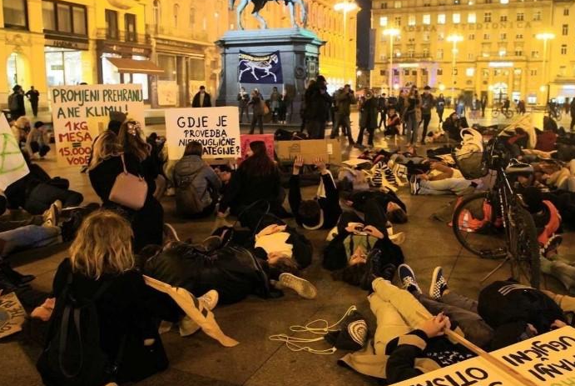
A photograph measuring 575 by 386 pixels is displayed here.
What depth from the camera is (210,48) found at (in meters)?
55.6

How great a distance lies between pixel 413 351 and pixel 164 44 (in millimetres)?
49470

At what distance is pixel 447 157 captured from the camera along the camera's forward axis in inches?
485

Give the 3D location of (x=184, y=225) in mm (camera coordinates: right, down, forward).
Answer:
(-1427, 448, 8287)

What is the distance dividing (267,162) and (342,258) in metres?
1.90

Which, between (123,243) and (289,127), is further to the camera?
(289,127)

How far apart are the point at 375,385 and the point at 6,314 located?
3.10m

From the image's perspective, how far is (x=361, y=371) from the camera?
3.97 metres

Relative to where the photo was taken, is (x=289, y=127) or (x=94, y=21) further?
(x=94, y=21)

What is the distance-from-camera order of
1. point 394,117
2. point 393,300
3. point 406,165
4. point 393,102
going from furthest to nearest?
point 393,102, point 394,117, point 406,165, point 393,300

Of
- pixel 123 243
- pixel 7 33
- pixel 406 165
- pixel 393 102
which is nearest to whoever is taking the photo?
pixel 123 243

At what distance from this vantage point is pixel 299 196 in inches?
312

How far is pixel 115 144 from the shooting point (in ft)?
20.1

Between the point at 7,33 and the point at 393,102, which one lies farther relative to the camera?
the point at 7,33

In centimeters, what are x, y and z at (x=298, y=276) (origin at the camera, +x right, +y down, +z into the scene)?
(11, 83, 595)

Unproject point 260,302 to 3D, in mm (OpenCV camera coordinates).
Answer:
(-238, 981, 5382)

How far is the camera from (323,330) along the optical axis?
474cm

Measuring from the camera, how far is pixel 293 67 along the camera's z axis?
22190mm

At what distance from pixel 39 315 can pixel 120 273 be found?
1.27 metres

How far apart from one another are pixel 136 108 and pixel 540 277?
22.6 feet

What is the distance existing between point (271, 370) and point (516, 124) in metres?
5.20

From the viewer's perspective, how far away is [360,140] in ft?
60.5

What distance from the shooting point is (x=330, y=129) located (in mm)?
24239
